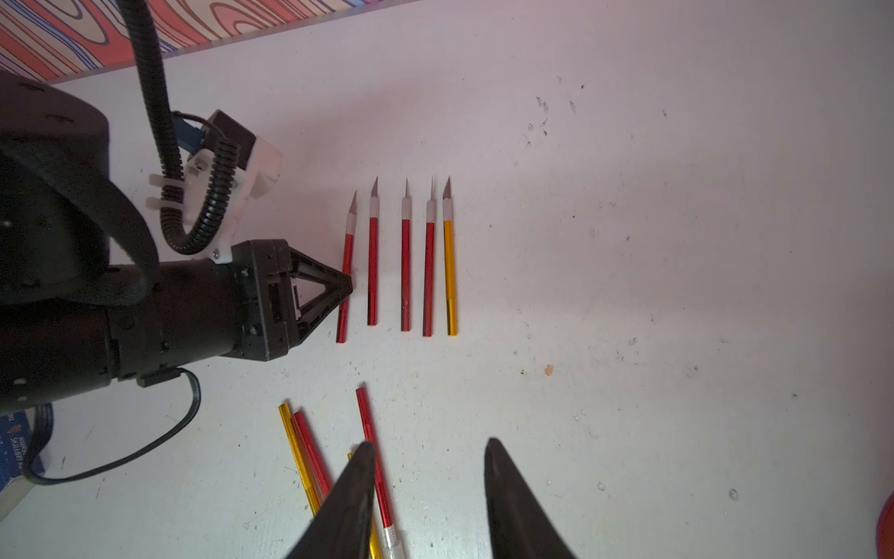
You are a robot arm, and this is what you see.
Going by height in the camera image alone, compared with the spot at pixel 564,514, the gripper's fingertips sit higher.
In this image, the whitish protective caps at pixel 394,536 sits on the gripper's left.
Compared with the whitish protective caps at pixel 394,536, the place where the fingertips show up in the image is higher.
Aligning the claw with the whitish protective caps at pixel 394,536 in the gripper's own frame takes 29 mm to the left and 178 mm down.
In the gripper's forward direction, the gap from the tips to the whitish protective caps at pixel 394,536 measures 66 mm.
